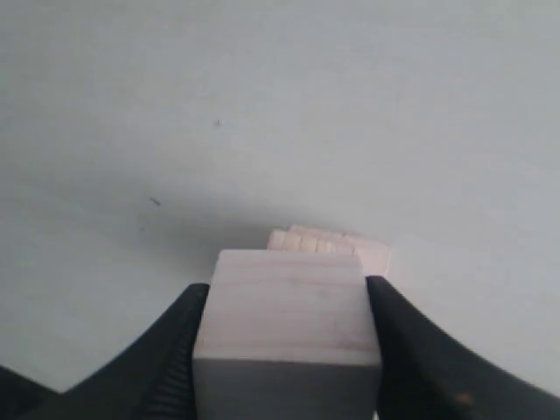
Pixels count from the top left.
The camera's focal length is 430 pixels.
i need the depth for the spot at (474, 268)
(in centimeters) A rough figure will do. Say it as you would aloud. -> Thirty-eight centimetres.
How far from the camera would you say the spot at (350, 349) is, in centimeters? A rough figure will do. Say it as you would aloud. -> Ten centimetres.
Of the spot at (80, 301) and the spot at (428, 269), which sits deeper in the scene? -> The spot at (80, 301).
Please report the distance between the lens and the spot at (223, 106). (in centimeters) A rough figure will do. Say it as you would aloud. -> Forty-six centimetres.
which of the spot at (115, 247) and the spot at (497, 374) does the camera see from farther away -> The spot at (115, 247).
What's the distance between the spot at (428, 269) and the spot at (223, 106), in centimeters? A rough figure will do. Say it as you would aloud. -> Twenty-six centimetres.
